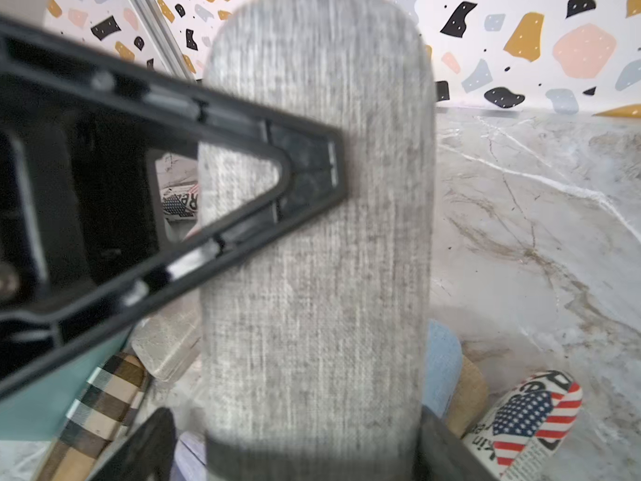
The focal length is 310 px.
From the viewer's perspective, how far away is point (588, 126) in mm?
411

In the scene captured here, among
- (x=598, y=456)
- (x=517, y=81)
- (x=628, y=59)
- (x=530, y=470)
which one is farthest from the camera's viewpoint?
(x=517, y=81)

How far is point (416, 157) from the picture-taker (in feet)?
0.232

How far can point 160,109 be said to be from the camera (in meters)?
0.059

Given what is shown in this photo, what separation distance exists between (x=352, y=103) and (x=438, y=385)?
215mm

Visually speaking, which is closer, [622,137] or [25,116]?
[25,116]

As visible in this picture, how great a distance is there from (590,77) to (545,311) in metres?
0.298

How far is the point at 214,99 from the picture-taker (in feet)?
0.198

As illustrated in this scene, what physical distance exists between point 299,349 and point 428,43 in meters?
0.508

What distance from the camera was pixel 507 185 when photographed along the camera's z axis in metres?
0.388

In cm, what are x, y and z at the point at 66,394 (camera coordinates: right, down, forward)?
(-25.9, 14.7, 29.5)

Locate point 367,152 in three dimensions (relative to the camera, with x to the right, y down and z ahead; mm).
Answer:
(9, -17, 67)

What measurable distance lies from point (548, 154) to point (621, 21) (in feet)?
0.452

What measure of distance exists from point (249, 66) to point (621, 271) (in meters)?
0.382

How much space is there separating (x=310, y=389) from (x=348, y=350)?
0.037 feet

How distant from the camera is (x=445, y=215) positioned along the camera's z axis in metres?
0.383

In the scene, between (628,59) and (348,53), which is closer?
(348,53)

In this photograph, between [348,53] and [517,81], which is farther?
[517,81]

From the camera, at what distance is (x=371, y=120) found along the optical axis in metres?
0.068

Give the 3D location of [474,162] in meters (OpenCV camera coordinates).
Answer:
(0.191, -0.091, 0.416)

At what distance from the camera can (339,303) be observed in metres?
0.066

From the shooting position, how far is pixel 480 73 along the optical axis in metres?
0.463

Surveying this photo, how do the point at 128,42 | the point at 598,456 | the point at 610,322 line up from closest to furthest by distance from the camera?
the point at 598,456, the point at 610,322, the point at 128,42
